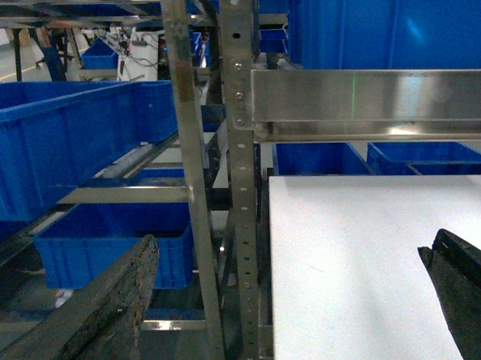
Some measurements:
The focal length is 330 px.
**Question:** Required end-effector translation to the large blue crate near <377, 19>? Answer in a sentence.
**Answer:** Move the gripper 135mm right, 27mm up and 385mm forward.

